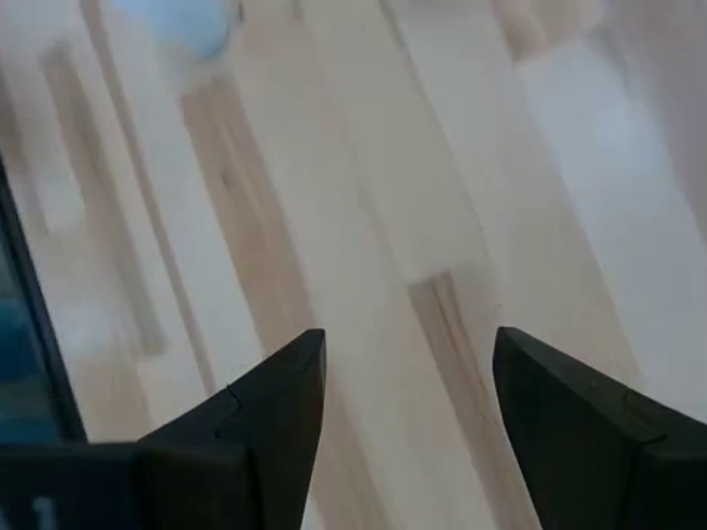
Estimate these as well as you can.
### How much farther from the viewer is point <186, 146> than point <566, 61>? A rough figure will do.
7 cm

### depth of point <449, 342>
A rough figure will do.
24 cm

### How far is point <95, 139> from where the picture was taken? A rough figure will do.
31 cm

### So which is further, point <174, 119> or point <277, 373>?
point <174, 119>

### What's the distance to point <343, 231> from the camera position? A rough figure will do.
25 cm

